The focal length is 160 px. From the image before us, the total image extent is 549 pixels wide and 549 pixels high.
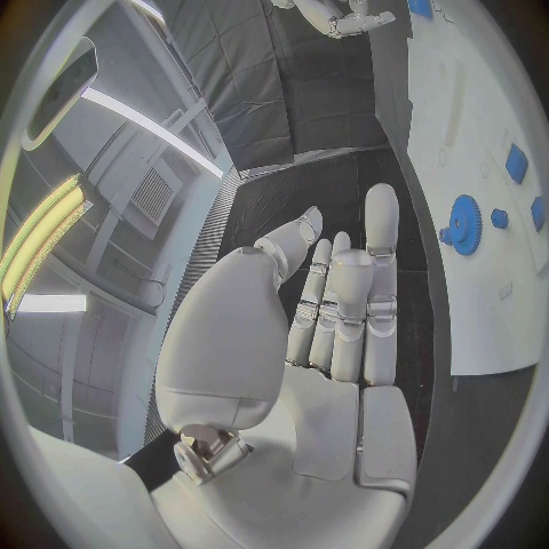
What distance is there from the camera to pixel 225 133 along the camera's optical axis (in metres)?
1.033

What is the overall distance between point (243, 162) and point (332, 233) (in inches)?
39.21

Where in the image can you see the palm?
(326, 420)

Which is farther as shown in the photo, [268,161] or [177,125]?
[177,125]

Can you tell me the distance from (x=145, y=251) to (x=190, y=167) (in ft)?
4.161

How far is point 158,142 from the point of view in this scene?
1164mm

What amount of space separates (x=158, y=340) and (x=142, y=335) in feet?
0.839

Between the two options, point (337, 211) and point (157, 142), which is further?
point (157, 142)

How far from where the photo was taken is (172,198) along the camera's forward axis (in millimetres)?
1668

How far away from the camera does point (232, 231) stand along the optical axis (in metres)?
1.269

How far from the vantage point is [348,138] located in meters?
0.826

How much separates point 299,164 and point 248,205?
1.637 ft

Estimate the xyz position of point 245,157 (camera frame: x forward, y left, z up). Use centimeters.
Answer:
(120.0, 28.3, 83.1)

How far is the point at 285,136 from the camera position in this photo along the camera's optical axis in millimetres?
957

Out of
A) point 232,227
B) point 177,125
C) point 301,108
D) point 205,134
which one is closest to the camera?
point 301,108

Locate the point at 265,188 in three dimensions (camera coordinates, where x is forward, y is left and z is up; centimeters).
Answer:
(122.0, 9.7, 58.5)

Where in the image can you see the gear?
(463, 219)

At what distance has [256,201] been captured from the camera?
1222 millimetres

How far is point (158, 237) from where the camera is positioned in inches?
64.55
